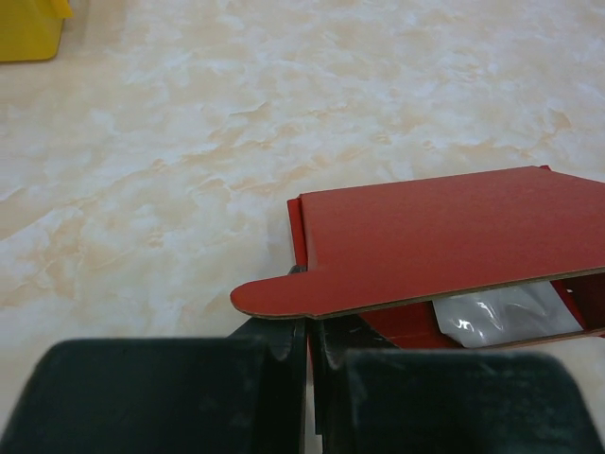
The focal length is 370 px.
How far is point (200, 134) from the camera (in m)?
0.226
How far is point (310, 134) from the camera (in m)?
0.233
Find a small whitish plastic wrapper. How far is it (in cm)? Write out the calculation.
Pixel: (527, 311)
Opposite edges: (439, 326), (565, 305)
Apparent size = √((565 − 439)² + (326 − 305)²) = 128 px
Actual size ≈ 5.7 cm
Distance = focal length × actual size ÷ apparent size = 370 × 5.7 ÷ 128 = 16.5 cm
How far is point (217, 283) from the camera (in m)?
0.176
